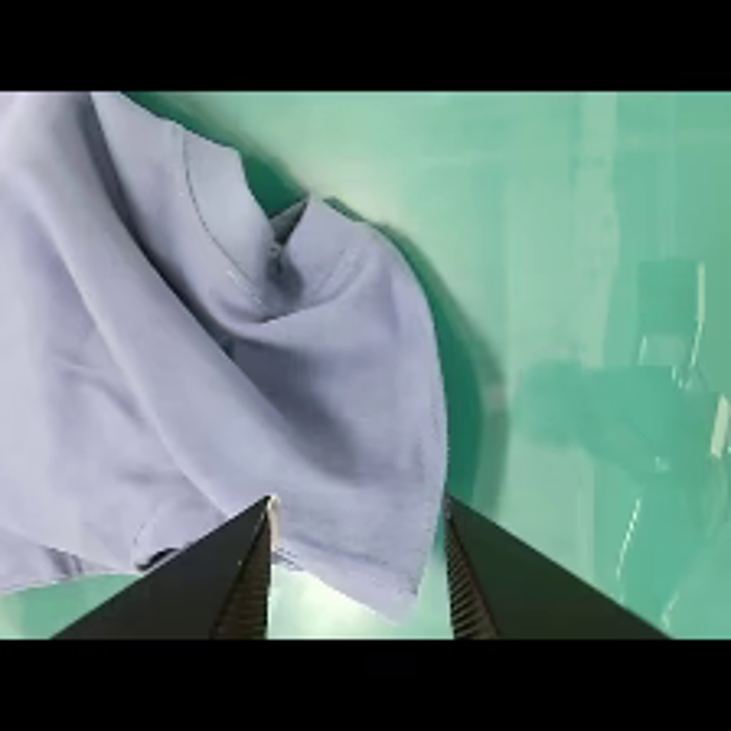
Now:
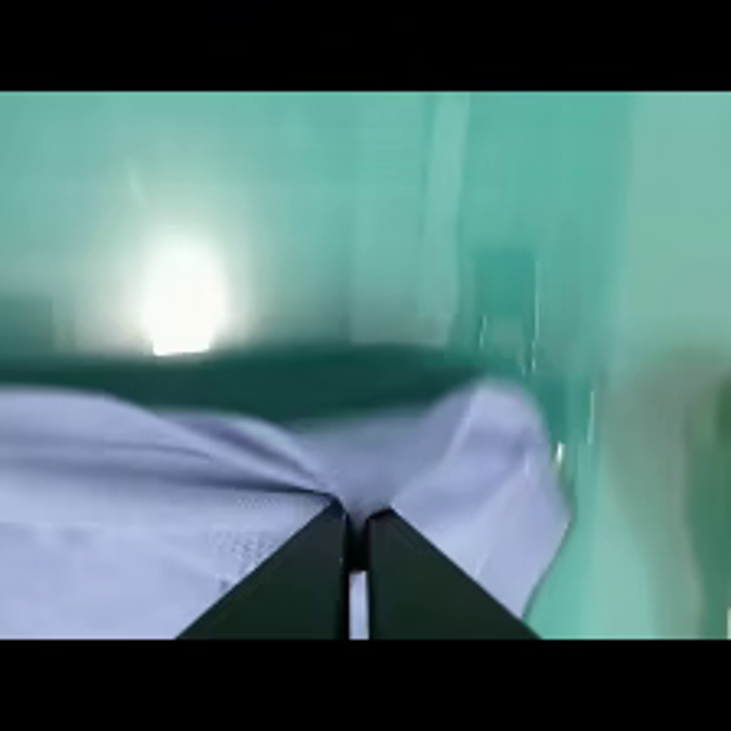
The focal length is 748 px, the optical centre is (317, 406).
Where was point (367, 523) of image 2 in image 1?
on the gripper
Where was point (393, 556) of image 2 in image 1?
on the gripper
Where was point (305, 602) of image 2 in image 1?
on the gripper
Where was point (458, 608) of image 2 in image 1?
on the gripper
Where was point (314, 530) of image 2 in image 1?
on the gripper
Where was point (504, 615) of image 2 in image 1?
on the gripper
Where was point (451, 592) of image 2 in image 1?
on the gripper
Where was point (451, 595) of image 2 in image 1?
on the gripper
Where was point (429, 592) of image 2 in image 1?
on the gripper
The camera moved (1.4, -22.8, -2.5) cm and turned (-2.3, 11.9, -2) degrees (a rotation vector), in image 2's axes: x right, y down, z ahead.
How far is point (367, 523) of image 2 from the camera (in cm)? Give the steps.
Match in image 1: it moves with the camera, so can't triangulate
Depth by eye ≈ 15.0 cm
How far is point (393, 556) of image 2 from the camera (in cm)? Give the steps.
Match in image 1: it moves with the camera, so can't triangulate
Depth by eye ≈ 13.2 cm
